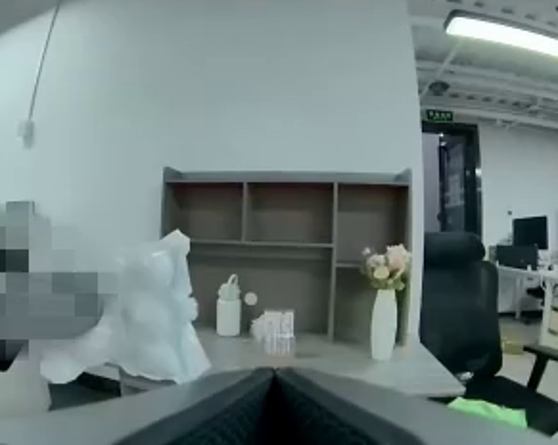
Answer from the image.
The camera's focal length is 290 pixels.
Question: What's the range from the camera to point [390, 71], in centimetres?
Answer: 107.2 centimetres or so.

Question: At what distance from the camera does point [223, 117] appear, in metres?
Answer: Estimated at 1.116 metres.

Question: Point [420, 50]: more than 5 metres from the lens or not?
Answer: No

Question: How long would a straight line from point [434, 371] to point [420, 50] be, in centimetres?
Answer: It's about 294.5 centimetres.

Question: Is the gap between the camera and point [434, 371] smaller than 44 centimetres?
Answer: No

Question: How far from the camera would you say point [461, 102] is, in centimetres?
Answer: Point [461, 102] sits about 346.9 centimetres away.

